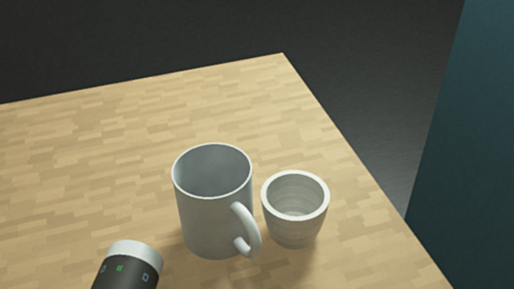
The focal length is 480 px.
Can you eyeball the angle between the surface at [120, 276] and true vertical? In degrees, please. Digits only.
82
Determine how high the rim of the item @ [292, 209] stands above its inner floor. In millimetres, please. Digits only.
48
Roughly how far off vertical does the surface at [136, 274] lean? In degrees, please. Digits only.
56
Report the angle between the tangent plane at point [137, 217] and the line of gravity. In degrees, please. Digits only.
90
